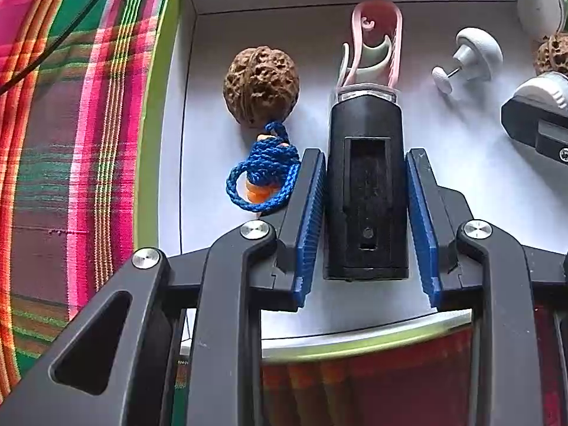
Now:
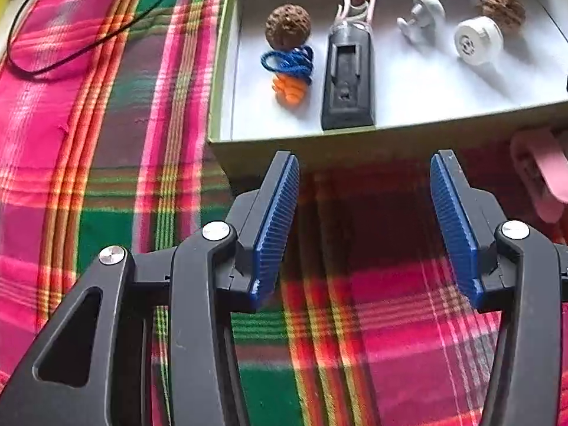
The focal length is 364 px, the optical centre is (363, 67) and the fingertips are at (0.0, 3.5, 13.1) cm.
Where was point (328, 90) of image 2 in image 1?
[338, 225]
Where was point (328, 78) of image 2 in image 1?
[336, 199]
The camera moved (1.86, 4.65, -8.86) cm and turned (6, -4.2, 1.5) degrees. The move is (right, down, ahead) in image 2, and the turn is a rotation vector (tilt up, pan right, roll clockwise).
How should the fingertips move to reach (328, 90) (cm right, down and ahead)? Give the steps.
Same point in image 1: (338, 225)
Lens distortion: small
Corrected for the turn = (338, 225) rotated by (-6, 4.2, -1.5) degrees = (369, 273)
Parallax in y = 273 − 90 = 183 px
Pixels from centre = 273 − 67 = 206 px
Depth = (focal length × move down − pixels from centre × move ahead) ÷ parallax = (364 × 4.65 − 206 × (-8.86)) ÷ 183 = (1692.6 − (-1825.16)) ÷ 183 = 3517.76 ÷ 183 = 19.2 cm
Right of the camera = (x − centre x) × depth ÷ focal length = (328 − 363) × 19.2 ÷ 364 = -1.8 cm
Down from the camera = (y − centre y) × depth ÷ focal length = (90 − 67) × 19.2 ÷ 364 = 1.2 cm
Offset = (right, down, depth) − fingertips = (-1.8, 1.2, 19.2) − (0.0, 3.5, 13.1) = (-1.8, -2.3, 6.1) cm
Between the fingers? no
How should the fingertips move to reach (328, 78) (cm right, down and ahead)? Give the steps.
Same point in image 1: (336, 199)
Lens distortion: small
Corrected for the turn = (336, 199) rotated by (-6, 4.2, -1.5) degrees = (366, 244)
Parallax in y = 244 − 78 = 166 px
Pixels from centre = 244 − 67 = 177 px
Depth = (focal length × move down − pixels from centre × move ahead) ÷ parallax = (364 × 4.65 − 177 × (-8.86)) ÷ 166 = (1692.6 − (-1568.22)) ÷ 166 = 3260.82 ÷ 166 = 19.6 cm
Right of the camera = (x − centre x) × depth ÷ focal length = (328 − 363) × 19.6 ÷ 364 = -1.9 cm
Down from the camera = (y − centre y) × depth ÷ focal length = (78 − 67) × 19.6 ÷ 364 = 0.6 cm
Offset = (right, down, depth) − fingertips = (-1.9, 0.6, 19.6) − (0.0, 3.5, 13.1) = (-1.9, -2.9, 6.5) cm
Between the fingers? no
